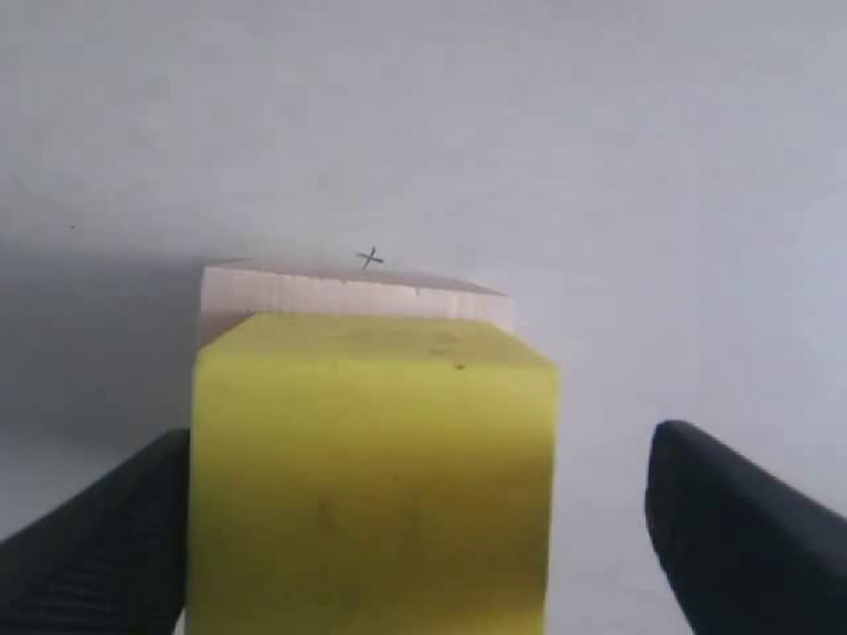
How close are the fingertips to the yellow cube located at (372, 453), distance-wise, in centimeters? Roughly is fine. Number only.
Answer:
2
